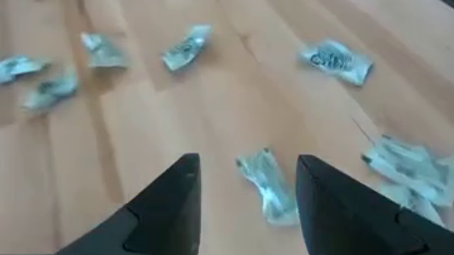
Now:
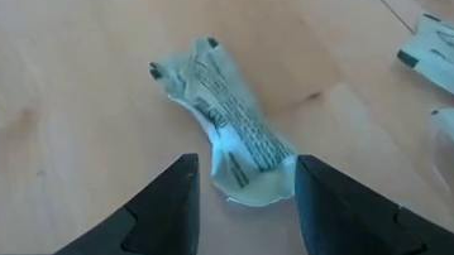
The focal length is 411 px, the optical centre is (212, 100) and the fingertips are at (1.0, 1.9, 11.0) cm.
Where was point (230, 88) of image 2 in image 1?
[273, 172]
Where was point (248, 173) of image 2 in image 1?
[279, 211]
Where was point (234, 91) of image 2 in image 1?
[274, 173]
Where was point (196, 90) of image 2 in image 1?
[256, 172]
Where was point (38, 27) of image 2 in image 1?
[180, 139]
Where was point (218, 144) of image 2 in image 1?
[265, 197]
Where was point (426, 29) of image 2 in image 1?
[379, 143]
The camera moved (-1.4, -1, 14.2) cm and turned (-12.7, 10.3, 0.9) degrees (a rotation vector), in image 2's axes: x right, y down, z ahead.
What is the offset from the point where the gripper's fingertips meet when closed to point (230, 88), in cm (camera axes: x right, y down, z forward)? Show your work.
In image 1: (273, 172)
Lens distortion: small, but there's too little parallax to triangulate reliably
Depth by eye ≈ 12.1 cm
Right of the camera = (x - centre x) · depth / focal length = (230 - 212) · 12.1 / 411 = 0.5 cm
Down from the camera = (y - centre y) · depth / focal length = (88 - 100) · 12.1 / 411 = -0.4 cm
From the fingertips = (right, down, depth) - fingertips = (0.5, -0.4, 12.1) - (1.0, 1.9, 11.0) = (-0.5, -2.3, 1.1) cm
Between the fingers? no
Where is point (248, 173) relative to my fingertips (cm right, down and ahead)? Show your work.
In image 1: (279, 211)
Lens distortion: small
Without the rotation = (279, 211) rotated by (12.7, -10.3, -0.9) degrees = (204, 116)
Disparity in y = 116 - 173 = -57 px
Pixels from centre = 116 - 100 = 16 px
Depth = (focal length · move down - pixels from centre · move ahead) / disparity = (411 · (-1) - 16 · 14.2) / (-57) = (-411 - 227.2) / (-57) = -638.2 / (-57) = 11.2 cm
Right of the camera = (x - centre x) · depth / focal length = (248 - 212) · 11.2 / 411 = 1.0 cm
Down from the camera = (y - centre y) · depth / focal length = (173 - 100) · 11.2 / 411 = 2.0 cm
From the fingertips = (right, down, depth) - fingertips = (1.0, 2.0, 11.2) - (1.0, 1.9, 11.0) = (0.0, 0.1, 0.2) cm
Between the fingers? yes
